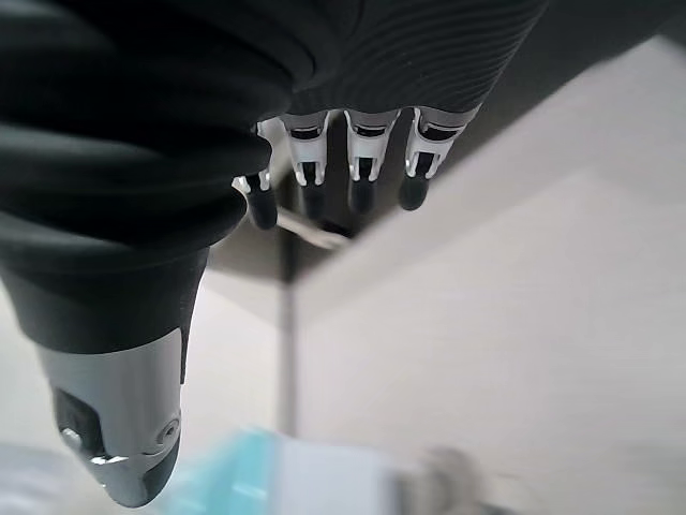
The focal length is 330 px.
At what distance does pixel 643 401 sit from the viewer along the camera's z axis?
0.471 m

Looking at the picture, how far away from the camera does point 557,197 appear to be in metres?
0.646

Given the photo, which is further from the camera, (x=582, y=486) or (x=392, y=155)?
(x=392, y=155)

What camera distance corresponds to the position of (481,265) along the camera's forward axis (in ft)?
2.367

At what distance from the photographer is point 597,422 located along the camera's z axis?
1.645ft

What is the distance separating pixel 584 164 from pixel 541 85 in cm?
24.1

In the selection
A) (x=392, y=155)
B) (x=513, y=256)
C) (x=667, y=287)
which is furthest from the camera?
(x=392, y=155)

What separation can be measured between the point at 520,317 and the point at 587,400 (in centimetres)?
16.6

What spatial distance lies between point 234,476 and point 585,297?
1.974 feet

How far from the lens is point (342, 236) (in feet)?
3.679

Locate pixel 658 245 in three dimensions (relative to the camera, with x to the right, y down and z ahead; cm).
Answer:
(50.1, -2.7, 51.1)

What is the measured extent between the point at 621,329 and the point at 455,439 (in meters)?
0.348

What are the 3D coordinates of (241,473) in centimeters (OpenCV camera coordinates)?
(-11.2, 24.5, 38.4)

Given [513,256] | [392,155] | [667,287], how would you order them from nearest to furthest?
[667,287]
[513,256]
[392,155]

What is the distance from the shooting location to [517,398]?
1.939 ft

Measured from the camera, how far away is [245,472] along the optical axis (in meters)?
0.387

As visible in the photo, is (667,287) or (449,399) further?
(449,399)

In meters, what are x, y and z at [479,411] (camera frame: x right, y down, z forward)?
(0.270, 0.285, 0.631)

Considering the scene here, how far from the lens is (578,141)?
64.8 cm

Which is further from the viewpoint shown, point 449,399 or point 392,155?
point 392,155

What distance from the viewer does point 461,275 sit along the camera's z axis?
2.468 feet

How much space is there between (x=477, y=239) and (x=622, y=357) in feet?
1.103

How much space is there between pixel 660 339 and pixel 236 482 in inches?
24.11
